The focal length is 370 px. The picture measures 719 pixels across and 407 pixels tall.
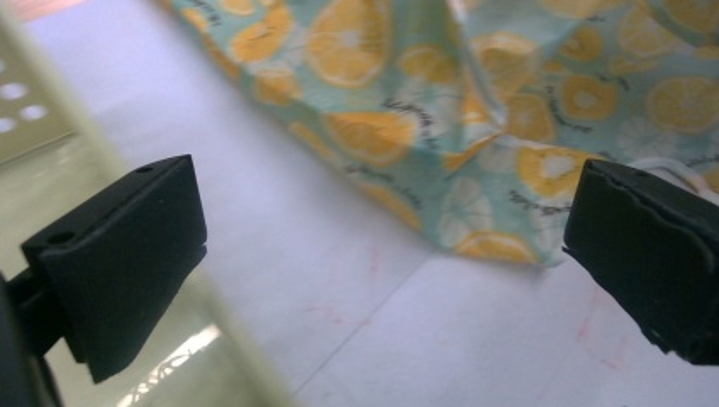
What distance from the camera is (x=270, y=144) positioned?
23.5 cm

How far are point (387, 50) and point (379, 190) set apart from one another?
0.074 metres

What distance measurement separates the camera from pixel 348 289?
0.203m

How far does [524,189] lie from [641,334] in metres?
0.113

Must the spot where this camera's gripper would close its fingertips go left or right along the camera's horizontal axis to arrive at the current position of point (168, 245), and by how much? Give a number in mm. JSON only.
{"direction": "left", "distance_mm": 42}

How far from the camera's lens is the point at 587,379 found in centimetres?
20.0

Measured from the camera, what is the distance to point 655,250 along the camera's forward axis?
0.064 metres

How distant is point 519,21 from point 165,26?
24.1 cm

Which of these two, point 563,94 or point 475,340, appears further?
point 563,94

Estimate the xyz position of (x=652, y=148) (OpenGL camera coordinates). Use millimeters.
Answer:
(217, 41, -271)

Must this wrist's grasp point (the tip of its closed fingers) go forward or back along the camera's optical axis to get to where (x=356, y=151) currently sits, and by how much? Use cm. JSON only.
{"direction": "forward", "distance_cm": 8.9}

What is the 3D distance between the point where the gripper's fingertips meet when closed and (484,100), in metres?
0.091

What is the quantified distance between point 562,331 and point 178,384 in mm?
205

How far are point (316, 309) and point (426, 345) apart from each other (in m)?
0.062

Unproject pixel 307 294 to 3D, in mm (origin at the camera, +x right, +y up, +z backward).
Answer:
(-28, -49, -199)

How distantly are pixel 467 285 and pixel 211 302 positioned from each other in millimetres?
141

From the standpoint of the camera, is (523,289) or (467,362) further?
(523,289)

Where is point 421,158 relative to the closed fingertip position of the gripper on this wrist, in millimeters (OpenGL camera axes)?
(26, 18, -73)

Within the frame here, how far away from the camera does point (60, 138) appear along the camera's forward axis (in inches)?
8.42

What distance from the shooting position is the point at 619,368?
0.205m

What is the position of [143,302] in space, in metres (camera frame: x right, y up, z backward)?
(-0.040, -0.018, -0.067)

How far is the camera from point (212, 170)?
0.222 meters

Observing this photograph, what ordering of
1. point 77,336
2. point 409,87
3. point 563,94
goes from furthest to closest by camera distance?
point 563,94 → point 409,87 → point 77,336

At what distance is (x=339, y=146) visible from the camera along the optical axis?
20.1 centimetres

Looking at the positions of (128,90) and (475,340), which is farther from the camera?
(128,90)

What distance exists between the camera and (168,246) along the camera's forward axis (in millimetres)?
72

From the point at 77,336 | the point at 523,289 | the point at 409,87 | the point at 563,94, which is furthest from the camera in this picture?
the point at 563,94
